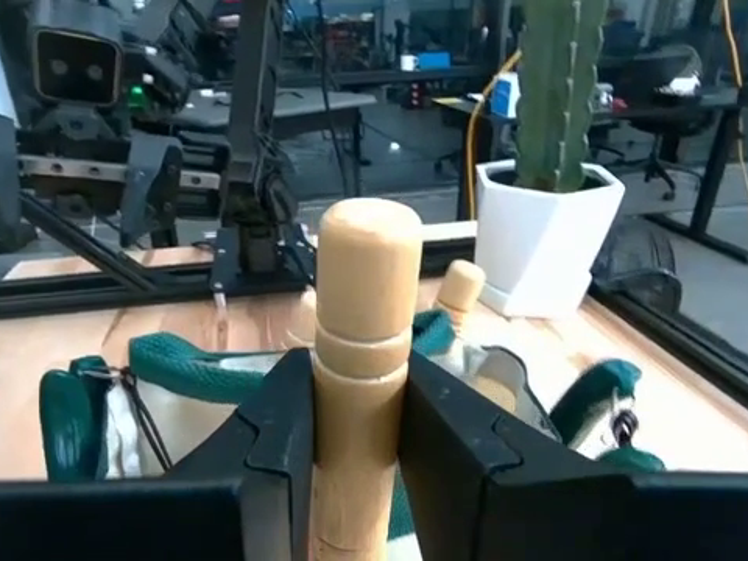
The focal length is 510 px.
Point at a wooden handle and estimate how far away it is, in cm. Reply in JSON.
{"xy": [371, 226], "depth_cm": 7.9}
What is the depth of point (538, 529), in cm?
4.8
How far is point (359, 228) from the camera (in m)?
0.079
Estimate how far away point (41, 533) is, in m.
0.035
